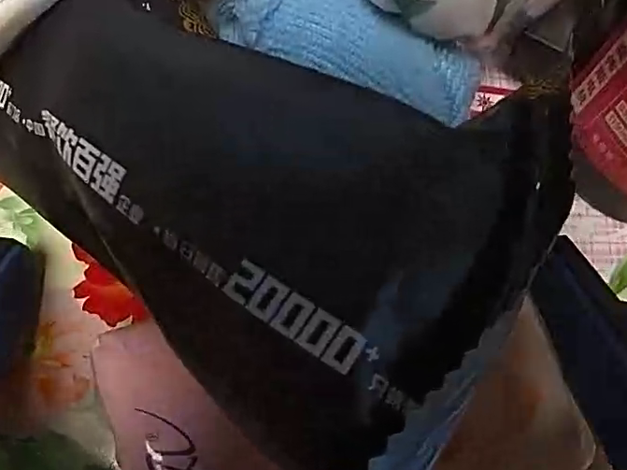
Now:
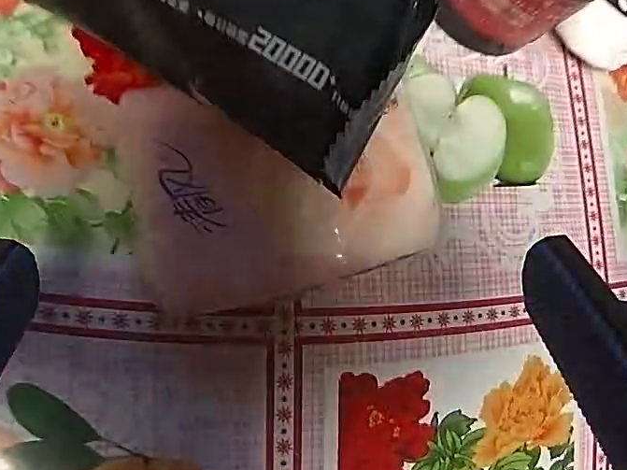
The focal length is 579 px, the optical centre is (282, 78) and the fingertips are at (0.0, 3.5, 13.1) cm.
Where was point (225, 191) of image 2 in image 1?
out of view
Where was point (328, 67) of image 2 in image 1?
[362, 330]
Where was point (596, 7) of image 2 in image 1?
out of view
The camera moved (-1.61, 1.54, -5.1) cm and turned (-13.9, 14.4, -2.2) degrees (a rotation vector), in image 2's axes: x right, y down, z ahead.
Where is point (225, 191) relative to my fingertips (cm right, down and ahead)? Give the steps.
Match in image 1: out of view, so can't triangulate
Depth ≈ 13.5 cm
Right of the camera = (x - centre x) · depth / focal length = (225 - 282) · 13.5 / 579 = -1.3 cm
Down from the camera = (y - centre y) · depth / focal length = (191 - 78) · 13.5 / 579 = 2.6 cm
Offset = (right, down, depth) - fingertips = (-1.3, 2.6, 13.5) - (0.0, 3.5, 13.1) = (-1.3, -0.9, 0.4) cm
Is that point where the fingertips would close? maybe
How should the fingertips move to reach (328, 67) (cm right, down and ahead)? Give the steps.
Match in image 1: (362, 330)
Lens distortion: significant, but it mostly cancels in the depth
With the camera's turn undone = (362, 330) rotated by (13.9, -14.4, 2.2) degrees = (208, 175)
Parallax in x = 208 - 328 = -120 px
Pixels from centre = 208 - 282 = -74 px
Depth = (focal length · move right - pixels from centre · move ahead) / parallax = (579 · (-1.61) - (-74) · (-5.1)) / (-120) = (-932.19 - 377.4) / (-120) = -1309.59 / (-120) = 10.9 cm
Right of the camera = (x - centre x) · depth / focal length = (328 - 282) · 10.9 / 579 = 0.9 cm
Down from the camera = (y - centre y) · depth / focal length = (67 - 78) · 10.9 / 579 = -0.2 cm
Offset = (right, down, depth) - fingertips = (0.9, -0.2, 10.9) - (0.0, 3.5, 13.1) = (0.9, -3.7, -2.2) cm
Is that point where the fingertips would close? no
